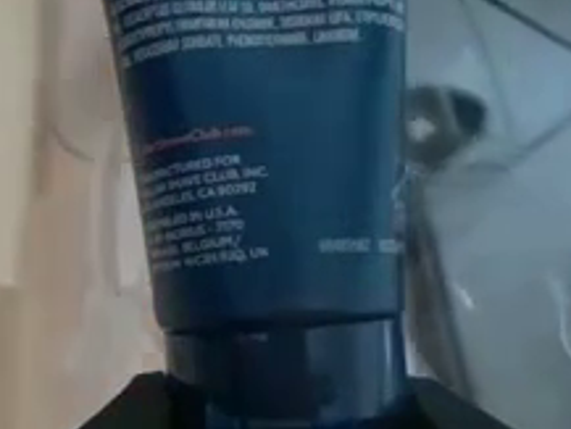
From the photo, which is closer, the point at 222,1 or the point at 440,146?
the point at 222,1

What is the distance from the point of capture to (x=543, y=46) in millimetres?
3468

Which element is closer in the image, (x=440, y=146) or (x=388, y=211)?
(x=388, y=211)

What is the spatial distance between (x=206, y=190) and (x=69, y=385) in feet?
0.94

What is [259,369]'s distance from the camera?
93 millimetres

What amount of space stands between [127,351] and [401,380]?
0.30m

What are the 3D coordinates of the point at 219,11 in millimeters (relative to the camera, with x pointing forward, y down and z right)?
(96, -22, -8)

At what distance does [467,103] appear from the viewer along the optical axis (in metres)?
0.56

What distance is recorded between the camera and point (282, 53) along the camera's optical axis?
9.6cm

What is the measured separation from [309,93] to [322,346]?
28mm

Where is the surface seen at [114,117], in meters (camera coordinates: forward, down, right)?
(0.466, -0.053, -0.095)

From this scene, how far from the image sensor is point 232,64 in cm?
9.5

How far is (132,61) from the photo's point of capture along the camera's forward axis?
0.320ft

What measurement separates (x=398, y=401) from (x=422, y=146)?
0.50 metres

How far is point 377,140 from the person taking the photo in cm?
9.7

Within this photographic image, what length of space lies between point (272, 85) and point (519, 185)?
2707 millimetres

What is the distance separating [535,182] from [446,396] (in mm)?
2787

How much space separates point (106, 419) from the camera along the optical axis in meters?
0.09

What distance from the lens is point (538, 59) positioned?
336.5 centimetres

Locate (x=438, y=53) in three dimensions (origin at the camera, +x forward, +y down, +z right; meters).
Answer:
(2.892, -0.525, 0.495)
